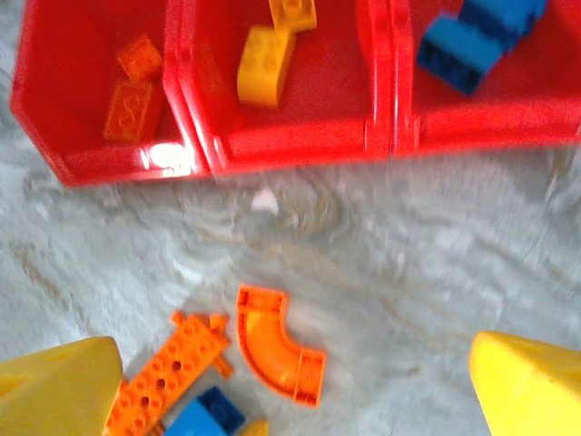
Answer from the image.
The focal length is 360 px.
**If x were measured rightward from the left edge, which of the orange brick @ (x=136, y=102) and the image centre would have the higher x, the centre or the object?
1) the centre
2) the object**
1

**If a horizontal line sweeps up the photo from its bottom edge, which would it touch first, the blue brick @ (x=457, y=52) or the curved orange lego @ (x=291, y=370)?
1) the blue brick
2) the curved orange lego**
2

**If one person said the curved orange lego @ (x=291, y=370) is left of the blue brick @ (x=457, y=52) and another said the blue brick @ (x=457, y=52) is left of the curved orange lego @ (x=291, y=370), which claim would be right, the second claim or the first claim?
1) the second claim
2) the first claim**
2

**If the orange brick @ (x=136, y=102) were moved across to the opposite side of the gripper, which way would it go in the image, left or right?
1) right
2) left**
1

**For the blue brick @ (x=457, y=52) to be kept by the crop, which half of the frame should be trimmed off, right or left?
1) right
2) left**
2

**Does a band rising from the image's bottom edge touch the orange brick @ (x=136, y=102) before it touches the curved orange lego @ (x=291, y=370)?
1) no
2) yes**
1

